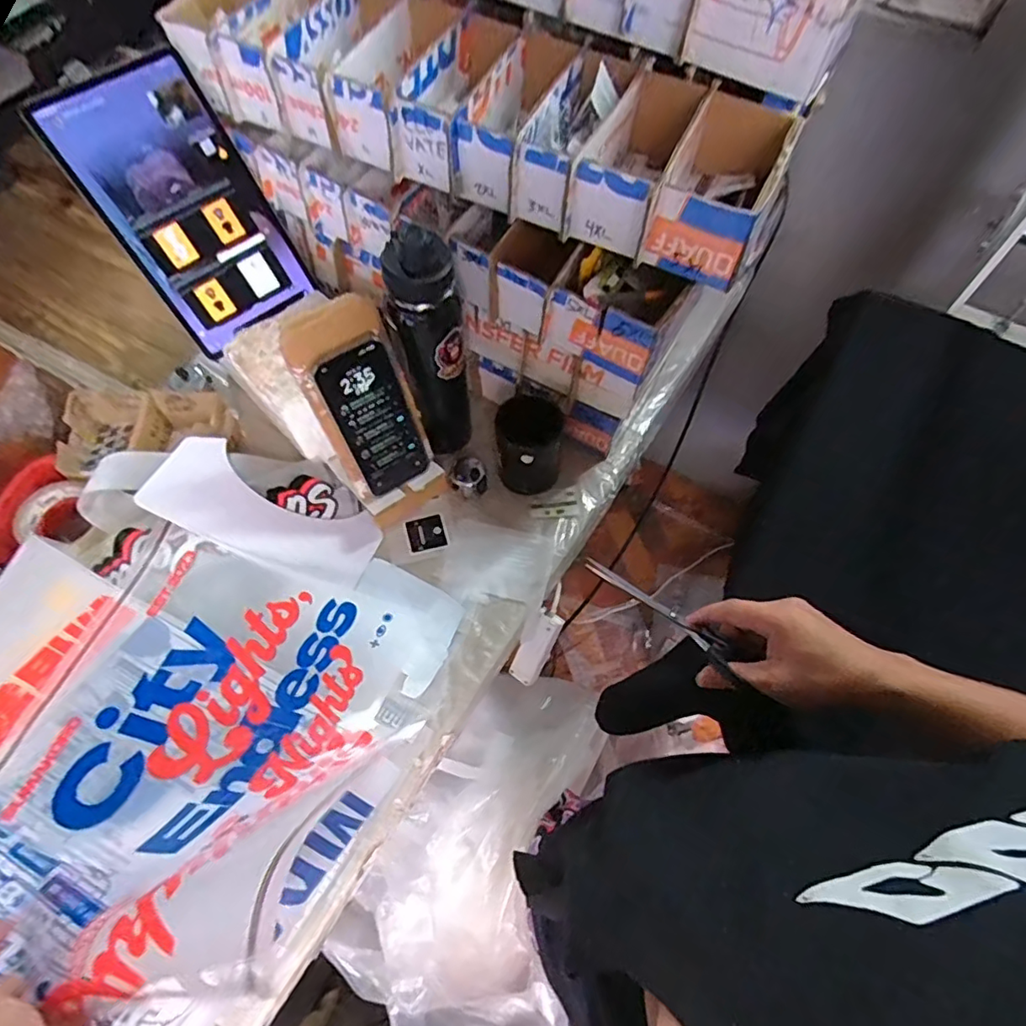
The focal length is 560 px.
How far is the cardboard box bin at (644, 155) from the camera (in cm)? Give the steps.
Endpoints: (665, 72), (588, 246)
True size ≈ 18.3 cm
Apparent size = √((665 − 588)² + (246 − 72)²) = 190 px
Distance = focal length × true size / apparent size = 560 × 18.3 / 190 = 53.9 cm
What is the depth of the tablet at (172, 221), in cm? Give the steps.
Endpoints: (94, 76), (262, 321)
True size ≈ 32.4 cm
Apparent size = √((262 − 94)² + (321 − 76)²) = 297 px
Distance = focal length × true size / apparent size = 560 × 32.4 / 297 = 61.1 cm
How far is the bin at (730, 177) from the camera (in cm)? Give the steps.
Endpoints: (751, 100), (687, 280)
True size ≈ 17.9 cm
Apparent size = √((751 − 687)² + (280 − 100)²) = 191 px
Distance = focal length × true size / apparent size = 560 × 17.9 / 191 = 52.5 cm
